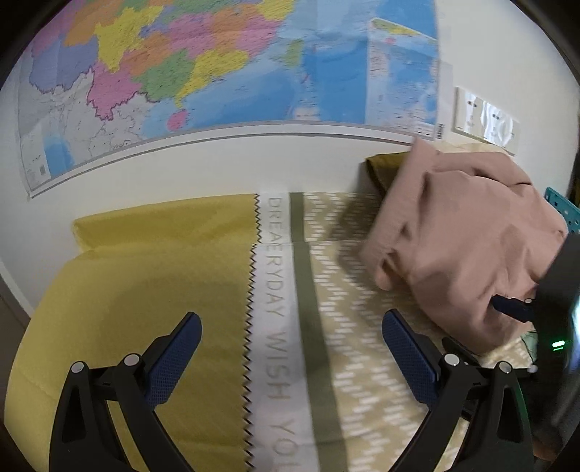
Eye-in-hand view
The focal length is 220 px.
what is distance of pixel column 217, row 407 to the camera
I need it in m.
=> 0.134 m
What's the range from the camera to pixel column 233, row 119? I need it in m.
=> 0.266 m
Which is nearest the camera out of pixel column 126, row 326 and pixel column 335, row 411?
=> Pixel column 335, row 411
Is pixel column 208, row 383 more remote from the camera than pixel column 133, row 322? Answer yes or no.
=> No
